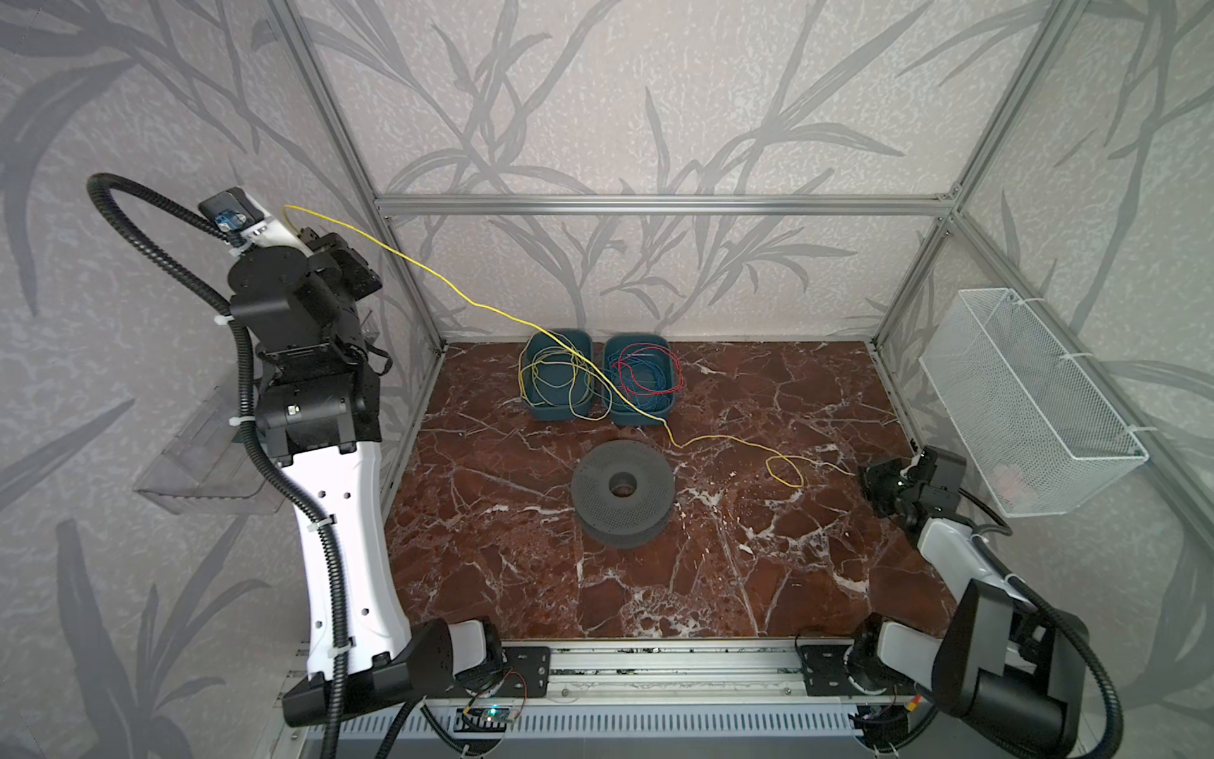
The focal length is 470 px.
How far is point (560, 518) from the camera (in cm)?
92.4
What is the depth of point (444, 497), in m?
0.957
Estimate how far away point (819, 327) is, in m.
1.271
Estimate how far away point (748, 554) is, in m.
0.884
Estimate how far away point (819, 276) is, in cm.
114.4
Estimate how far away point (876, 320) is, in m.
1.229
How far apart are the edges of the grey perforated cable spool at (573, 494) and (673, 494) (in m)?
0.191
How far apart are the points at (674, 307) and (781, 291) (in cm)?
27.0
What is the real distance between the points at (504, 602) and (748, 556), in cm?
45.3
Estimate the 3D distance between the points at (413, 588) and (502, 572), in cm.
15.8
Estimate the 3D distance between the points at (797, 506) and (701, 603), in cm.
28.2
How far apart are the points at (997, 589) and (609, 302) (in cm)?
93.6
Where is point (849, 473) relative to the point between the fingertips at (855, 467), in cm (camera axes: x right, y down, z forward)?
-1.7, 0.9, -1.1
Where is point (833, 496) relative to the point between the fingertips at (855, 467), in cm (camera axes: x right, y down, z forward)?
-1.9, 6.9, 5.7
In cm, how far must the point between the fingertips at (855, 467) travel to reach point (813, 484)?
10.2
